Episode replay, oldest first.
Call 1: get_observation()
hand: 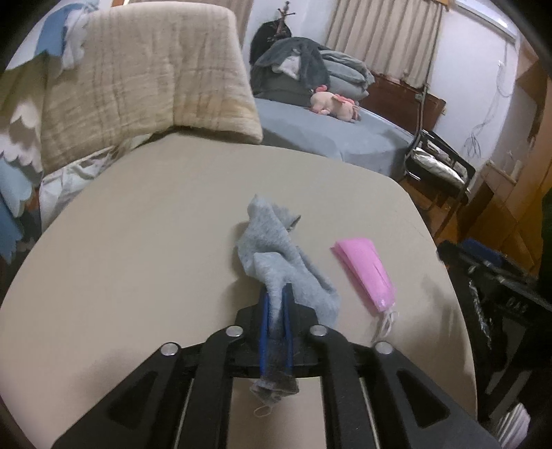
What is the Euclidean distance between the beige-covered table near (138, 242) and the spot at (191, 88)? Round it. Around 12 inches
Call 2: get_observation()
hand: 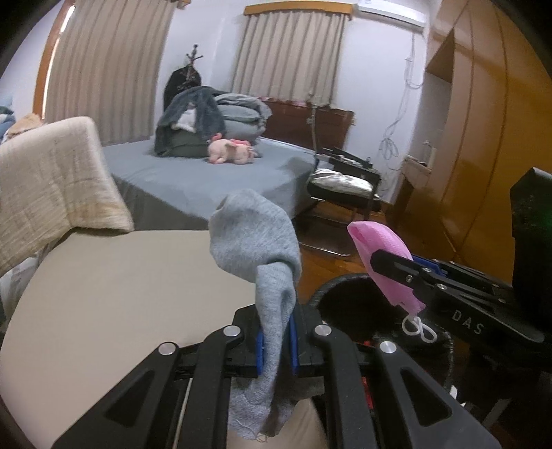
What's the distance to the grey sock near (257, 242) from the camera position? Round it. Around 4 inches
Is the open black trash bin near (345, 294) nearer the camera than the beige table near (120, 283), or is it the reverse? The beige table
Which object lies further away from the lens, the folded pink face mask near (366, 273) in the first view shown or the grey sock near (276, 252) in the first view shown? The folded pink face mask
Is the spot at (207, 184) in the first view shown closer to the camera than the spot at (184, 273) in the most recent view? Yes
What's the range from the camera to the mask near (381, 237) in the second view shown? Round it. Around 6 inches
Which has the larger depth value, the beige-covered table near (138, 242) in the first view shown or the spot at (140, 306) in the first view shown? The beige-covered table near (138, 242) in the first view shown
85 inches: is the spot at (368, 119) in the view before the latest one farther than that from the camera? No
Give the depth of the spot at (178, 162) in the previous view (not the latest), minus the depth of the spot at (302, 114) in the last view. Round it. -76 inches
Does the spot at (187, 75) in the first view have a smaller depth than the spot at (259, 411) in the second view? No
